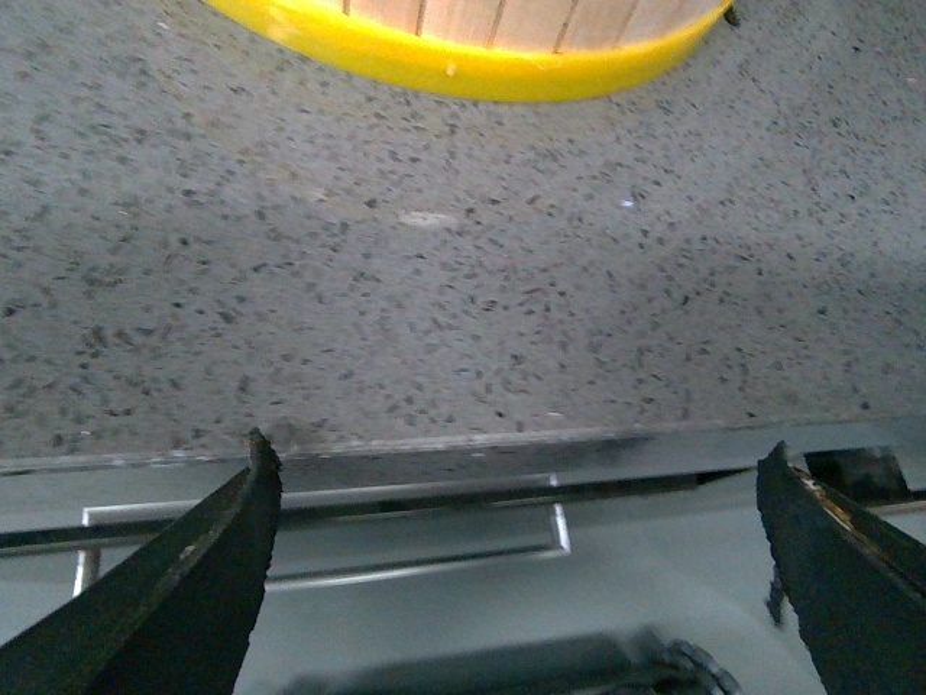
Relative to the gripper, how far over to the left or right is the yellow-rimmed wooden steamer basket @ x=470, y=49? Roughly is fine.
7 mm to the left.
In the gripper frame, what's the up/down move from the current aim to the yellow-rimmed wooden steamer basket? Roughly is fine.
64 mm up.
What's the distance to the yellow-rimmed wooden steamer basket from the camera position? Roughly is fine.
About 141 mm.
